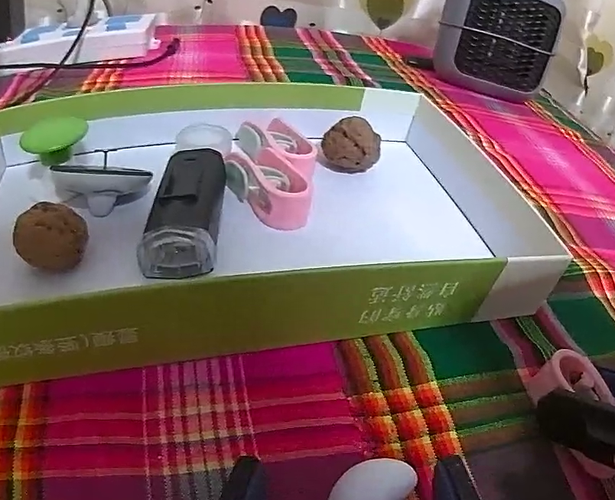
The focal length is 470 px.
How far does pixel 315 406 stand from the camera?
5.44 inches

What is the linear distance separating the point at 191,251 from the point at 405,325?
80 millimetres

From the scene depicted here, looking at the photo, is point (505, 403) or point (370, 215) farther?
point (370, 215)

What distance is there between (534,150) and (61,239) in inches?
13.06

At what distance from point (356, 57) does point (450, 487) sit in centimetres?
42.3

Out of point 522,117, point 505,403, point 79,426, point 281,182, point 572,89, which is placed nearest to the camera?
point 79,426

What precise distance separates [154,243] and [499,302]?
0.130m

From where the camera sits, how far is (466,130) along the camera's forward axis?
1.093ft

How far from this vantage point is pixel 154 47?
0.395 m

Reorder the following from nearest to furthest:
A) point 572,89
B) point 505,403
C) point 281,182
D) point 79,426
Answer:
1. point 79,426
2. point 505,403
3. point 281,182
4. point 572,89

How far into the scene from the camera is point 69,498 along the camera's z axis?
10.4 centimetres

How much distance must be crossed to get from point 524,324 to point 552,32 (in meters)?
0.346

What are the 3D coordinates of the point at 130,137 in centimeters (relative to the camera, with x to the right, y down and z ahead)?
(-9.3, -6.2, 23.3)

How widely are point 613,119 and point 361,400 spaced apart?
2.482 ft

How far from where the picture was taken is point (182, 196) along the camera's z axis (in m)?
0.173

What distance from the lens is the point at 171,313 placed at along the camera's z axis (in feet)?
0.419

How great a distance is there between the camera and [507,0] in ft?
1.191

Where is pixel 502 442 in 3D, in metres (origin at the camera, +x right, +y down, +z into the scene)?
(0.065, 0.062, 0.136)

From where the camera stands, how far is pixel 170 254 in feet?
0.534

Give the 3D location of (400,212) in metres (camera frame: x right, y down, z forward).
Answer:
(0.044, -0.019, 0.226)

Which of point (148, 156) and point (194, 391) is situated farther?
point (148, 156)

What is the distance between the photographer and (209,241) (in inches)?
6.62

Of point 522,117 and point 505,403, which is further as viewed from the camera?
point 522,117
